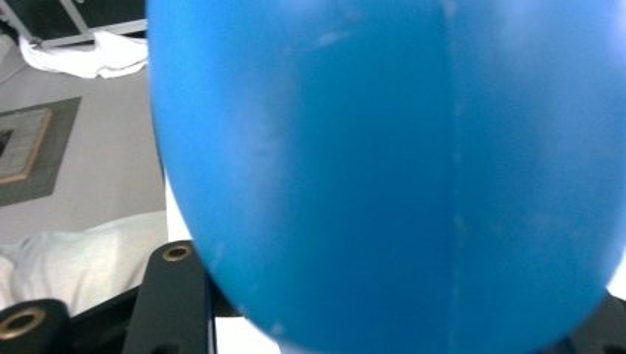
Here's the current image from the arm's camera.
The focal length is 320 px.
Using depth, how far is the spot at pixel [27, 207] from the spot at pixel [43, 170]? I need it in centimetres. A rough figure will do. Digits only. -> 16
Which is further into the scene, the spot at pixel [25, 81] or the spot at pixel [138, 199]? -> spot at pixel [25, 81]
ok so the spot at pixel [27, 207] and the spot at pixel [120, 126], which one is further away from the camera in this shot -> spot at pixel [120, 126]
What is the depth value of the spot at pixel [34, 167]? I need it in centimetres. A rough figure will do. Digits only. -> 118
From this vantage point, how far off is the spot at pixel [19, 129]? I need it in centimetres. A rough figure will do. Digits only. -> 129
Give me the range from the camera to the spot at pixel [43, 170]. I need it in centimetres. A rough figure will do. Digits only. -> 117
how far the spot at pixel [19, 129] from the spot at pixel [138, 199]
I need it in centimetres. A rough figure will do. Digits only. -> 70
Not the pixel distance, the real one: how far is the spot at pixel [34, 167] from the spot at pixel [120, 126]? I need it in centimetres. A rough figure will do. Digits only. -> 32
